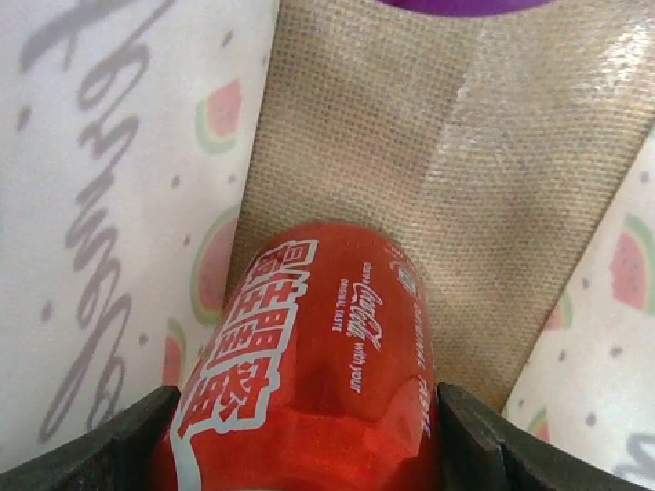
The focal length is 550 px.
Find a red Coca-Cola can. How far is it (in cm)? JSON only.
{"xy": [297, 483], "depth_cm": 9.4}
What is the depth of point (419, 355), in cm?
13.8
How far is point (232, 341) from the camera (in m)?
0.13
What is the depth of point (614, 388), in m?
0.15
